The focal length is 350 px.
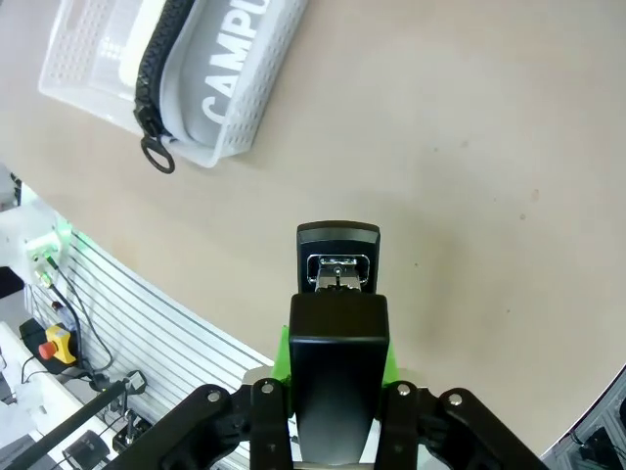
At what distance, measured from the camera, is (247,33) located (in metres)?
0.254

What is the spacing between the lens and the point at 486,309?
0.301 meters

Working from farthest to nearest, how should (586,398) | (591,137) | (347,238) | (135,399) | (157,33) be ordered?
(135,399) → (586,398) → (591,137) → (157,33) → (347,238)

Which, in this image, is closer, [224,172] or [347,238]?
[347,238]

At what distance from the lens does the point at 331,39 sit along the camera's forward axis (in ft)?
0.914

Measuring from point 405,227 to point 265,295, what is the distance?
6.23 inches

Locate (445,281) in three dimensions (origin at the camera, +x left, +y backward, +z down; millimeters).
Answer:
(-120, -306, 35)

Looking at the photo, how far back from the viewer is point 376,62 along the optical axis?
0.274m

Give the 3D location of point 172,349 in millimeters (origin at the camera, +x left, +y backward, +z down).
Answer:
(269, -618, 202)

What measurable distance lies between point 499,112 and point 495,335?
0.677 feet

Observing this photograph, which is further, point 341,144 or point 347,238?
point 341,144

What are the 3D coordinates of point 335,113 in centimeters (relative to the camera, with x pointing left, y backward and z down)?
(-2.0, -29.6, -11.4)

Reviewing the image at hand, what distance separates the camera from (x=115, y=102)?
0.347 m

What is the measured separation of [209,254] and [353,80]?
22.8cm

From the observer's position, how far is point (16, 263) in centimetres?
56.0

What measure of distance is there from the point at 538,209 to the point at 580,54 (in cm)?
15.2

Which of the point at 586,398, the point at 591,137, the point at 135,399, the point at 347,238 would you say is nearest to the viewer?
the point at 347,238

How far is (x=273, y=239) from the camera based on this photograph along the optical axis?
1.127ft

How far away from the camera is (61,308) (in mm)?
698

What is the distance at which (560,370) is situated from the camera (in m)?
0.292

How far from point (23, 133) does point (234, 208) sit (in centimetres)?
44.3

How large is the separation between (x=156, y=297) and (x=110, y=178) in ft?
0.907

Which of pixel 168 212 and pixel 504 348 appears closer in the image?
pixel 504 348
